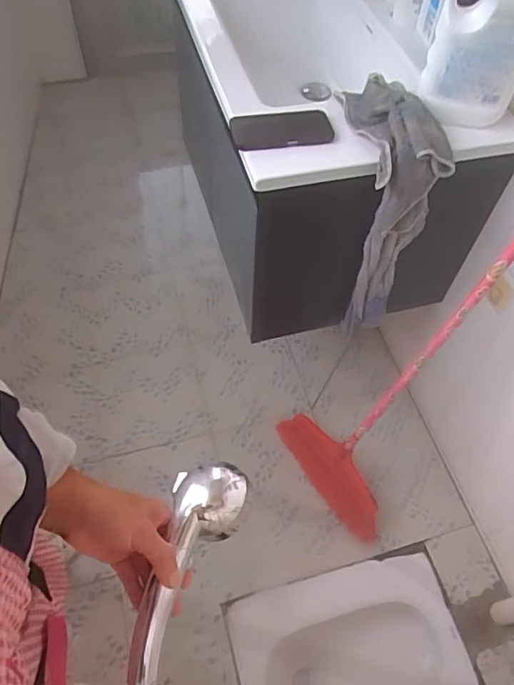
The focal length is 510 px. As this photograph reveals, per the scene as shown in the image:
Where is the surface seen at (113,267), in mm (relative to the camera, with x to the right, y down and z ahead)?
(-506, -263, 1810)

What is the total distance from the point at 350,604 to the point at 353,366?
0.647 m

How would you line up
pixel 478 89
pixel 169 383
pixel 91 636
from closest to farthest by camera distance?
pixel 478 89
pixel 91 636
pixel 169 383

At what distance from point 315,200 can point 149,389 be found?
2.877 feet

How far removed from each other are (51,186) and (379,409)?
1.576 meters

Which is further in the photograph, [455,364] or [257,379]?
[257,379]

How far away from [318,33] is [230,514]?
126.5cm

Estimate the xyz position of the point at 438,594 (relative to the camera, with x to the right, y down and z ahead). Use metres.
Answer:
(0.446, 0.618, 1.262)

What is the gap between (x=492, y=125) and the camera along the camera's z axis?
866 mm

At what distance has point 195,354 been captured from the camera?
1605 mm

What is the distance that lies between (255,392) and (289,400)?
104 mm

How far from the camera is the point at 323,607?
1.257 metres

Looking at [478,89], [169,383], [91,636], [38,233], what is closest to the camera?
[478,89]

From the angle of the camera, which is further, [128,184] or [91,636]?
[128,184]

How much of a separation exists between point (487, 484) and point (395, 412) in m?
0.314

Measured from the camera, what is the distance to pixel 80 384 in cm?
153.8

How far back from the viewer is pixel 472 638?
120.9 centimetres

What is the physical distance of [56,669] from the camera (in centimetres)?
52.8

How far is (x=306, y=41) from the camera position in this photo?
4.431 feet

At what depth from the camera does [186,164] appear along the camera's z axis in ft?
8.007

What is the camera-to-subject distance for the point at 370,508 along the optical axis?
4.250 ft

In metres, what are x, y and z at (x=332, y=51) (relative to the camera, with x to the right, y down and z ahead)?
(0.198, -0.765, 1.352)

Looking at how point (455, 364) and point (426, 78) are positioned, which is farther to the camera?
point (455, 364)
